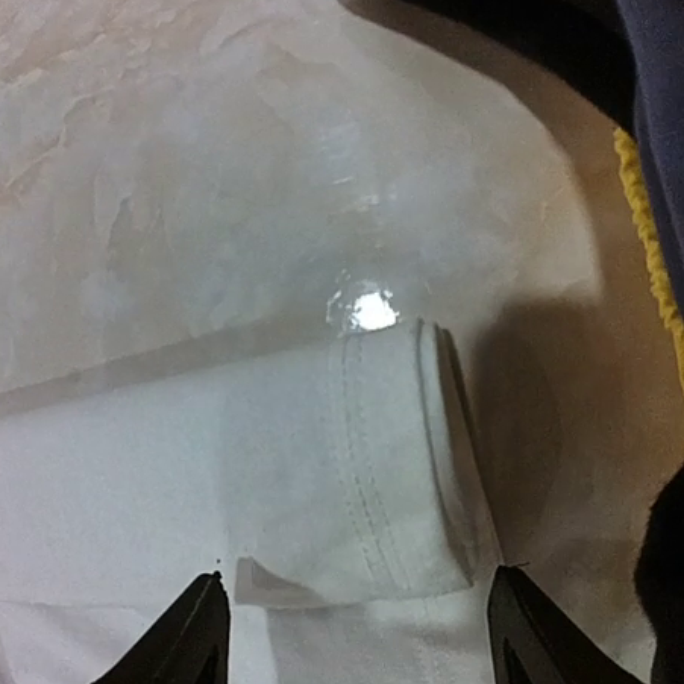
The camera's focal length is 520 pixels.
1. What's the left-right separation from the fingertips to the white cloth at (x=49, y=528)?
My estimate is 3.2 in to the left.
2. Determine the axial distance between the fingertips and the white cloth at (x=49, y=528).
Close to 0.8 in.
